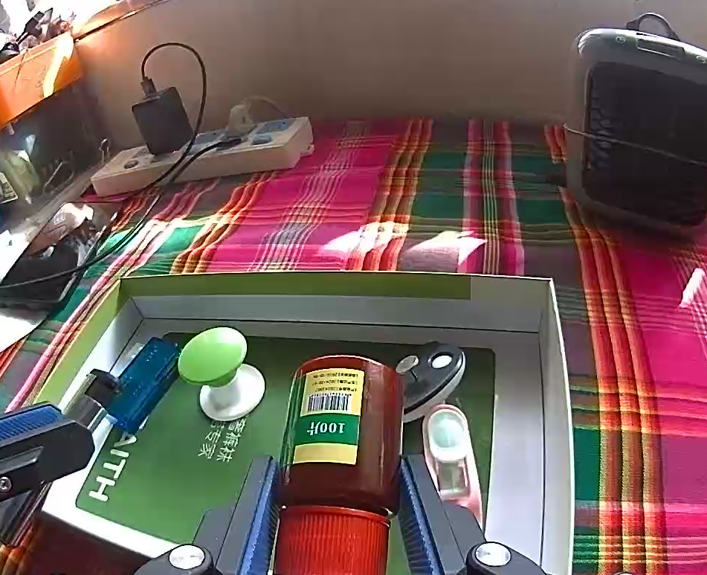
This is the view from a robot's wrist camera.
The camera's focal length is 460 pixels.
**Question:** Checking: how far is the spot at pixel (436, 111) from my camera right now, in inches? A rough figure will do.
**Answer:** 18in

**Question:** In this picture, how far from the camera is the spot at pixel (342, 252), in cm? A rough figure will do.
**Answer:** 29cm

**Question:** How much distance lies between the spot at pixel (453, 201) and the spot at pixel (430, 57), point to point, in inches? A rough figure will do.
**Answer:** 8in

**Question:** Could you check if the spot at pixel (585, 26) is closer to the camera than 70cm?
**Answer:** yes

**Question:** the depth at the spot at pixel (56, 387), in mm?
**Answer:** 200mm

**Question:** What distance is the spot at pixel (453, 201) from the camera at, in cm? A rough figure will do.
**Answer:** 33cm

